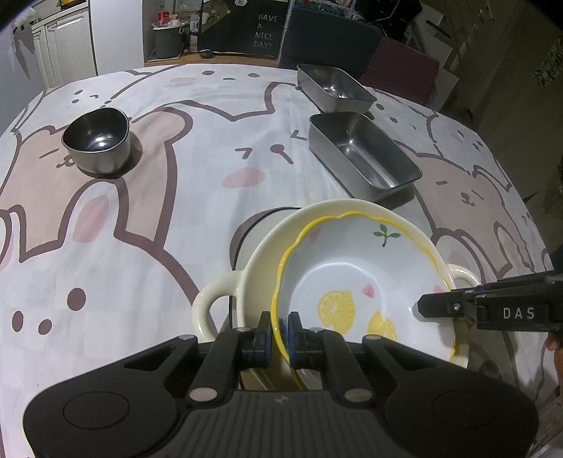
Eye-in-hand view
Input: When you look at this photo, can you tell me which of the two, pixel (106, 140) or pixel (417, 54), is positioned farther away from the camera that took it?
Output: Pixel (417, 54).
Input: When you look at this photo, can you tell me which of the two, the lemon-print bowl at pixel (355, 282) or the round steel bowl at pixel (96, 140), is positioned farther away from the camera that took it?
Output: The round steel bowl.
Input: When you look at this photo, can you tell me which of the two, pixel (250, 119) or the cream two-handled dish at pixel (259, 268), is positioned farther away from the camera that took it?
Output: Pixel (250, 119).
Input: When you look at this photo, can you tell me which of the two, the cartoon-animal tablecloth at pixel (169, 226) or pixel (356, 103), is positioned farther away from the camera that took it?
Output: Pixel (356, 103).
